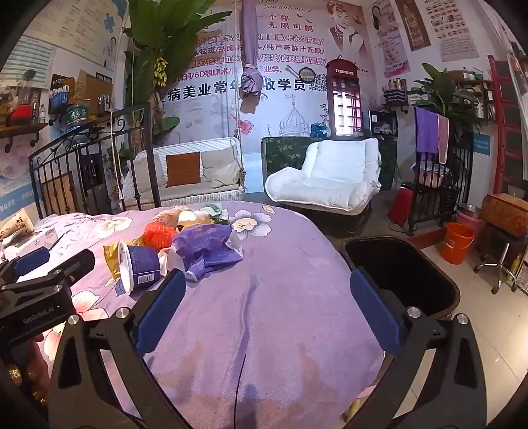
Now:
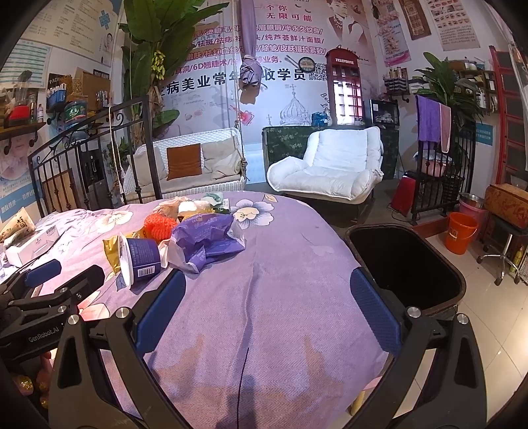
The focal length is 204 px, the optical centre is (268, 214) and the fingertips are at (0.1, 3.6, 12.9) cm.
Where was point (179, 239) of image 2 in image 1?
[178, 248]
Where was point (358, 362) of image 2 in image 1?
[351, 370]
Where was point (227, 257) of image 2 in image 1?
[225, 266]
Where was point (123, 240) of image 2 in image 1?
[124, 247]
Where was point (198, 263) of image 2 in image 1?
[197, 272]
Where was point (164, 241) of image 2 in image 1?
[163, 250]
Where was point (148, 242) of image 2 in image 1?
[148, 250]
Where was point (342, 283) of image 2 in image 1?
[337, 294]
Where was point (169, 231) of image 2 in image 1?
[169, 240]
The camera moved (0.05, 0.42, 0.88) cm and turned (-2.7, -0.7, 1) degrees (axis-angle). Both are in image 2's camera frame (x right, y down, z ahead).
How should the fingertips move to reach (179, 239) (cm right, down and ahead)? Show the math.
In image 1: (178, 248)
Lens distortion: small
Without the rotation = (178, 248) rotated by (2.7, 0.7, -1) degrees = (182, 240)
Shift in x = 182 - 179 = 3 px, too small to triangulate
Depth by eye: about 28.4 cm
Right of the camera: about -13.4 cm
Down from the camera: about 3.8 cm
Offset = (right, down, depth) - fingertips = (-13.4, 3.8, 28.4) - (0.1, 3.6, 12.9) = (-13.5, 0.2, 15.5) cm
If I closed now, would that point be between the fingertips? no
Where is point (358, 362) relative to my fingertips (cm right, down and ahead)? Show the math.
In image 1: (351, 370)
Lens distortion: too large to triangulate
Depth by eye: about 13.5 cm
Right of the camera: about 8.2 cm
Down from the camera: about 13.5 cm
Offset = (right, down, depth) - fingertips = (8.2, 13.5, 13.5) - (0.1, 3.6, 12.9) = (8.1, 9.9, 0.6) cm
If I closed now, would that point be between the fingertips? no
